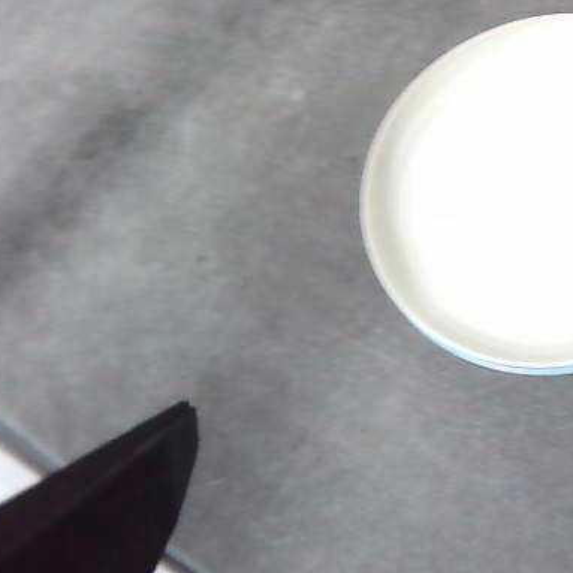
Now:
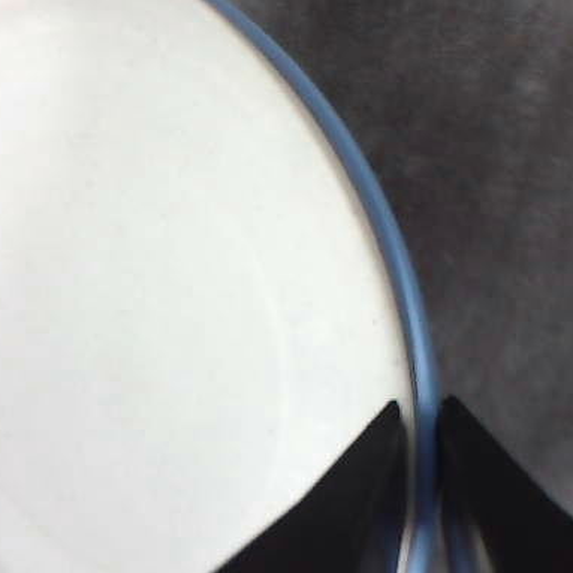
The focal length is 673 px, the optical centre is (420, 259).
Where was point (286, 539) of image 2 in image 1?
on the gripper
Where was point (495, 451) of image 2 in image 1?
on the gripper
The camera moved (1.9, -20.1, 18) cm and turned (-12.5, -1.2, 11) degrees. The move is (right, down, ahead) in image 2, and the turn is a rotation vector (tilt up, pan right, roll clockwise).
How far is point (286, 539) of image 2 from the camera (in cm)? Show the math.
Same point in image 1: it moves with the camera, so can't triangulate
Depth by eye: about 7.8 cm
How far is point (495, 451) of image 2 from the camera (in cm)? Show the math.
Same point in image 1: it moves with the camera, so can't triangulate
Depth by eye: about 9.9 cm
